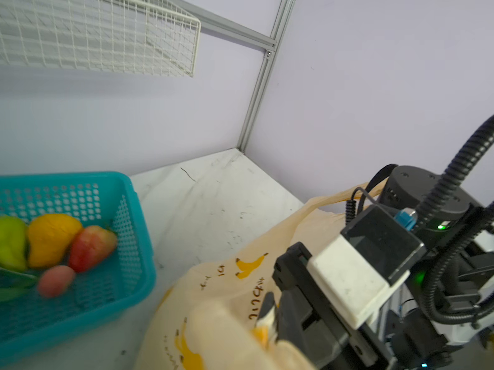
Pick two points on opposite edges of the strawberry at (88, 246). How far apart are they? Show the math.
Physical size ~ 5.8 cm
Opposite edges: (77, 235), (102, 260)
Size in the image = sqrt((102 - 77)**2 + (260 - 235)**2) = 35 px
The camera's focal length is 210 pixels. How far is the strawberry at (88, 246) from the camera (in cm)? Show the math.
Distance from the camera = focal length * physical size / size in the image = 210 * 5.8 / 35 = 34.8 cm
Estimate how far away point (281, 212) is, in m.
0.705
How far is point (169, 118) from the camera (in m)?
0.591
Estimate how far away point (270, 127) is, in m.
0.856
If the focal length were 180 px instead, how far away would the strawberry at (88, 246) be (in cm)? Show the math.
Distance from the camera = focal length * physical size / size in the image = 180 * 5.8 / 35 = 29.8 cm
